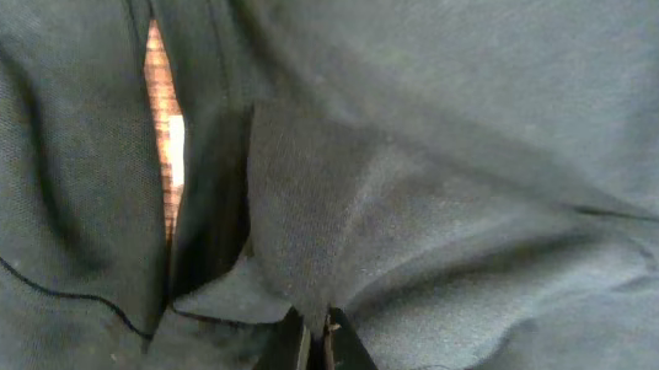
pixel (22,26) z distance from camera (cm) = 12.2
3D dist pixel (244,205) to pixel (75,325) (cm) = 7.6
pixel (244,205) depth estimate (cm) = 15.0
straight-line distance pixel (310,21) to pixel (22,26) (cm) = 9.3
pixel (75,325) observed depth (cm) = 14.4
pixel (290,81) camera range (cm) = 14.6
